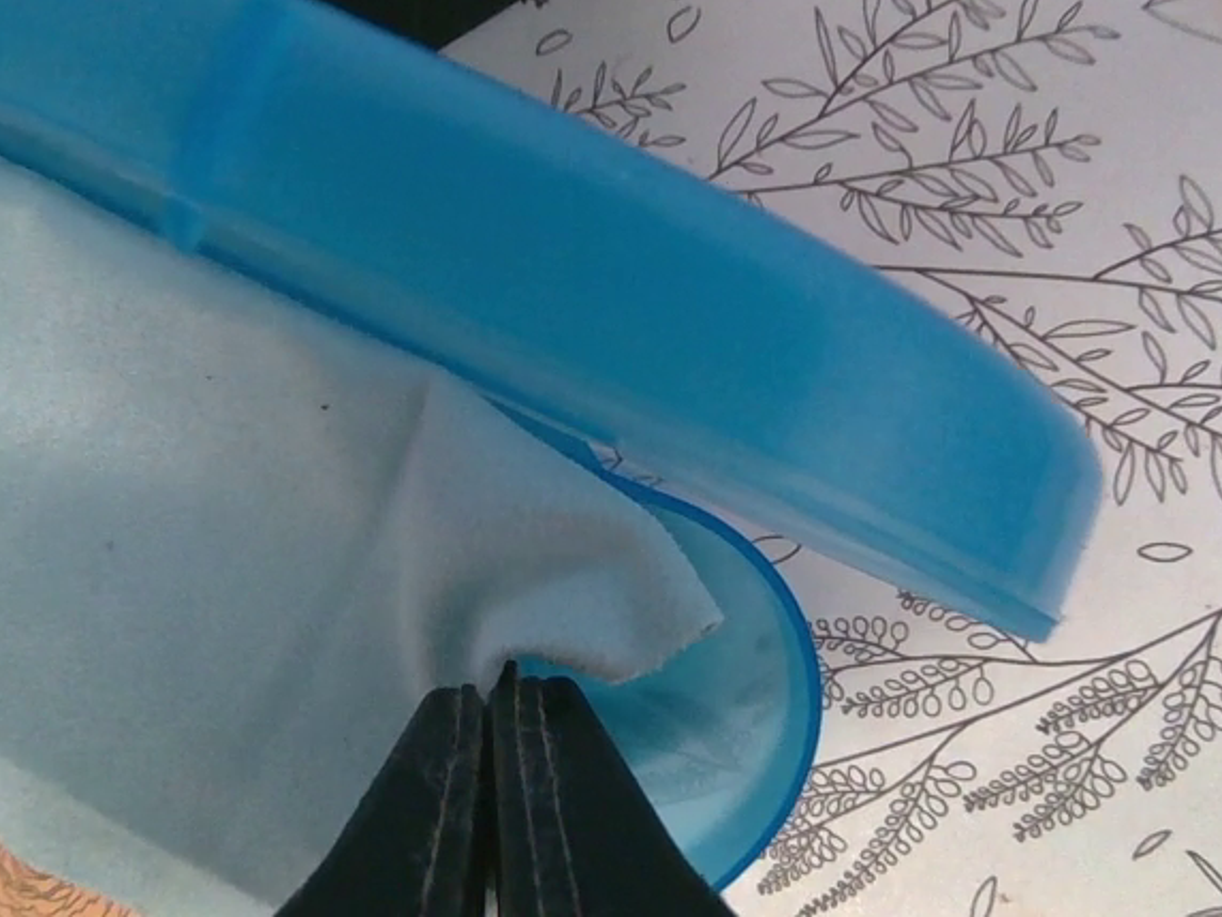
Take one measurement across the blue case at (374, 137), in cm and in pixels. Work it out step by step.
Real size ~ 1.5 cm
Edge pixels: (299, 297), (417, 48)
Size in the image = sqrt((417 - 299)**2 + (297 - 48)**2) = 276 px
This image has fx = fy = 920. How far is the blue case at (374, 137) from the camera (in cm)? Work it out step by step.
Distance from the camera = focal length * real size / size in the image = 920 * 1.5 / 276 = 5.0 cm
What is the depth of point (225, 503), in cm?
11.1
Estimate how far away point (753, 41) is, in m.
0.116
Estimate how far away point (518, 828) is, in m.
0.066
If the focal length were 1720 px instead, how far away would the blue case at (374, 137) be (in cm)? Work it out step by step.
Distance from the camera = focal length * real size / size in the image = 1720 * 1.5 / 276 = 9.3 cm
